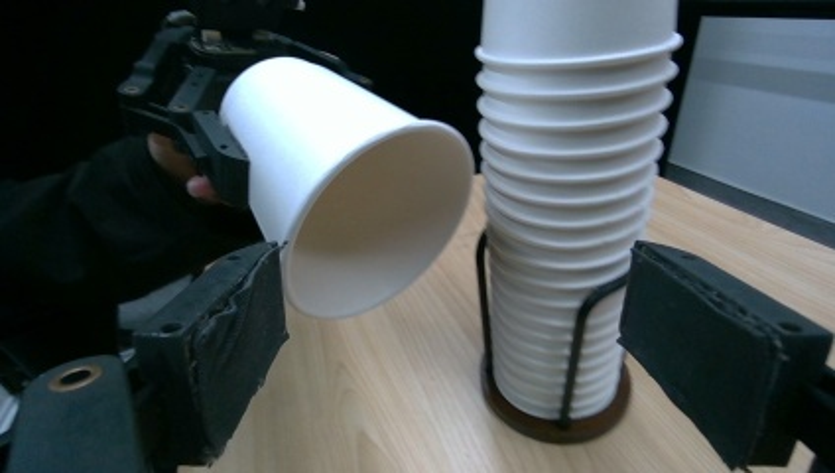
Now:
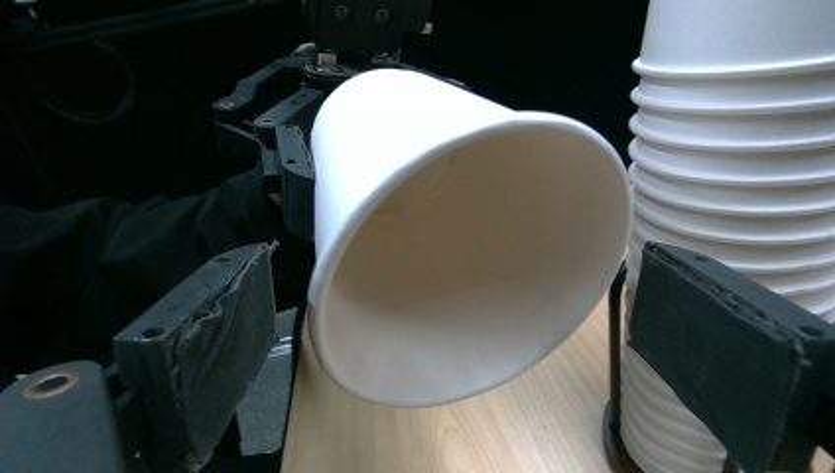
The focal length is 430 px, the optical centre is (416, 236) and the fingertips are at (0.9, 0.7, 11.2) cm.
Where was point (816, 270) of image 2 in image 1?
[613, 225]
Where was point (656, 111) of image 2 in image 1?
[496, 95]
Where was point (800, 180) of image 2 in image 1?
[596, 153]
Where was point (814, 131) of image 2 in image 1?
[603, 114]
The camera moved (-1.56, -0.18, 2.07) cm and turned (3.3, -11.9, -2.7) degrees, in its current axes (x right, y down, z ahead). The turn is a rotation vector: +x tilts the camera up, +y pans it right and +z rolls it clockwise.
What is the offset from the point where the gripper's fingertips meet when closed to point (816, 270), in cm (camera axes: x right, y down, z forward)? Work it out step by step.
Match in image 1: (613, 225)
Lens distortion: small
Corrected for the turn = (613, 225) rotated by (-3.3, 11.9, 2.7) degrees = (734, 263)
Parallax in x = 734 - 816 = -82 px
Pixels from centre = 734 - 416 = 318 px
Depth = (focal length · move right - pixels from centre · move ahead) / parallax = (430 · (-1.56) - 318 · 2.07) / (-82) = (-670.8 - 658.26) / (-82) = -1329.06 / (-82) = 16.2 cm
Right of the camera = (x - centre x) · depth / focal length = (816 - 416) · 16.2 / 430 = 15.1 cm
Down from the camera = (y - centre y) · depth / focal length = (270 - 236) · 16.2 / 430 = 1.3 cm
From the fingertips = (right, down, depth) - fingertips = (15.1, 1.3, 16.2) - (0.9, 0.7, 11.2) = (14.2, 0.6, 5.0) cm
Would closing now pinch that exact spot? no
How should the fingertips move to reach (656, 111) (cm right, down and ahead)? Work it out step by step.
Match in image 1: (496, 95)
Lens distortion: small
Corrected for the turn = (496, 95) rotated by (-3.3, 11.9, 2.7) degrees = (598, 120)
Parallax in x = 598 - 656 = -58 px
Pixels from centre = 598 - 416 = 182 px
Depth = (focal length · move right - pixels from centre · move ahead) / parallax = (430 · (-1.56) - 182 · 2.07) / (-58) = (-670.8 - 376.74) / (-58) = -1047.54 / (-58) = 18.1 cm
Right of the camera = (x - centre x) · depth / focal length = (656 - 416) · 18.1 / 430 = 10.1 cm
Down from the camera = (y - centre y) · depth / focal length = (111 - 236) · 18.1 / 430 = -5.3 cm
From the fingertips = (right, down, depth) - fingertips = (10.1, -5.3, 18.1) - (0.9, 0.7, 11.2) = (9.2, -6.0, 6.9) cm
Would closing now pinch that exact spot? no
